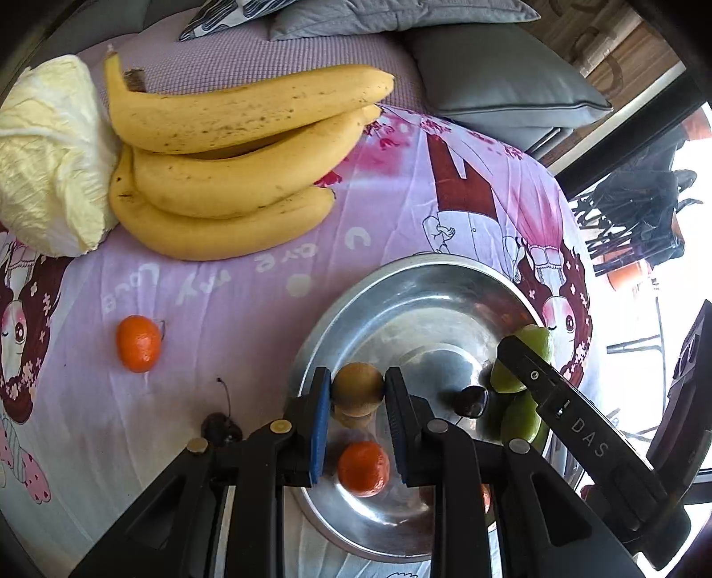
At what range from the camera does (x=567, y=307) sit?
252 millimetres

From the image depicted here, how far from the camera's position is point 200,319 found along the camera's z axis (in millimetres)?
165

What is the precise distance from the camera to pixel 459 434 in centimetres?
7.4

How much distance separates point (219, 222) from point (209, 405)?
121mm

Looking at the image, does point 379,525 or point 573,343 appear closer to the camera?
point 379,525

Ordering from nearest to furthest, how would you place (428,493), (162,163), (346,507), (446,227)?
(162,163) → (346,507) → (428,493) → (446,227)

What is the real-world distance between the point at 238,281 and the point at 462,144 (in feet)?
0.983

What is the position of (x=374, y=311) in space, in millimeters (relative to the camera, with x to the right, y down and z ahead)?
(13, 4, 183)

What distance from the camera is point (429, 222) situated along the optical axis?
0.230 meters

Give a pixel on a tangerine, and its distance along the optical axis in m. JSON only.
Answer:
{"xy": [364, 468], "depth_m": 0.142}

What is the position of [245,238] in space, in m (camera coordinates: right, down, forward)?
(-0.074, -0.045, 0.171)

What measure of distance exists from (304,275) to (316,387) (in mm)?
100

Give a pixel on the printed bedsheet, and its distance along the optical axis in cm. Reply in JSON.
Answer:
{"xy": [249, 311], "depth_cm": 17.5}

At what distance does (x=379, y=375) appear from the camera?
4.96 inches

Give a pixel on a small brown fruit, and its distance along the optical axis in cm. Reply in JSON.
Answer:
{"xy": [357, 388], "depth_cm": 12.0}

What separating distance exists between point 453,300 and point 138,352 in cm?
23.2

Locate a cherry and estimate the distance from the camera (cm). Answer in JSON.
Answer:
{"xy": [473, 401], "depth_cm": 18.2}

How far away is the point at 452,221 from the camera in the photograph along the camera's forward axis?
238mm

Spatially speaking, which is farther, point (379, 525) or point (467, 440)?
point (379, 525)

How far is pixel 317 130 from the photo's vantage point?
14.8 centimetres

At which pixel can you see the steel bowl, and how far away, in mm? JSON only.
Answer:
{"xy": [414, 285], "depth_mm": 190}

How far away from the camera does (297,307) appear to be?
0.182m
